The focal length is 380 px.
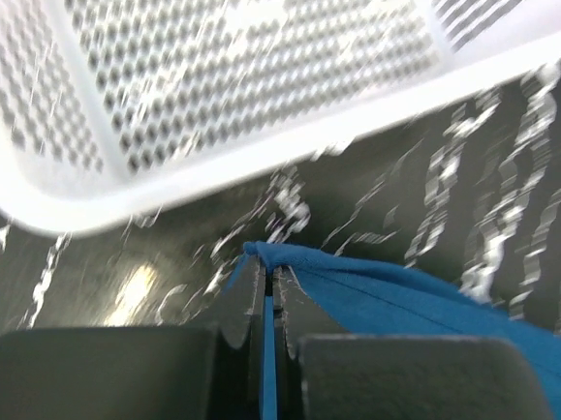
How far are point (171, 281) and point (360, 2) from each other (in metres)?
0.264

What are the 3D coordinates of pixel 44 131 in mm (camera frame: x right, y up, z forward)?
(-122, 41, 193)

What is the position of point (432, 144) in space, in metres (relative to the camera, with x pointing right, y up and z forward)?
(0.123, 0.053, 0.308)

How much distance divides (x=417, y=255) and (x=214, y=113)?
18.6 cm

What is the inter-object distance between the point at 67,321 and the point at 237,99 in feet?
0.634

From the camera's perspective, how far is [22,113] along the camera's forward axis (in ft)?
0.594

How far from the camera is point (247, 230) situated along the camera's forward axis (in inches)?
10.70

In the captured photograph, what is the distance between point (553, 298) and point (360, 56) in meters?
0.251

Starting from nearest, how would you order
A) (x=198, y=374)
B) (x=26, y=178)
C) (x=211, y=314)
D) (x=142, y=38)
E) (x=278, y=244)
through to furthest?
(x=198, y=374) → (x=211, y=314) → (x=26, y=178) → (x=278, y=244) → (x=142, y=38)

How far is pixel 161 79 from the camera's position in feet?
0.891

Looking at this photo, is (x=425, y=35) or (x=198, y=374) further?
(x=425, y=35)

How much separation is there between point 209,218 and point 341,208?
3.87 inches

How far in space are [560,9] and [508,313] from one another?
213mm

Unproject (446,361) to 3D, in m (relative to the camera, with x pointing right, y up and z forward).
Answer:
(0.014, -0.013, 0.032)

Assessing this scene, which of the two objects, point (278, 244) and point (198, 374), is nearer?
point (198, 374)

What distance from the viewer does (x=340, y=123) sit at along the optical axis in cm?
18.6

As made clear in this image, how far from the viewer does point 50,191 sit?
164 mm

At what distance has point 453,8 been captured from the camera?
0.978 feet

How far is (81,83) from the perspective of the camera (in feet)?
0.841

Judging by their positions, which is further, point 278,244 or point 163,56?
point 163,56

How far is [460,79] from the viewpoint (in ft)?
0.645

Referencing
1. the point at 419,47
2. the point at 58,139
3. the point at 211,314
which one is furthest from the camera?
the point at 419,47

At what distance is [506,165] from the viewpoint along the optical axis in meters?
0.317
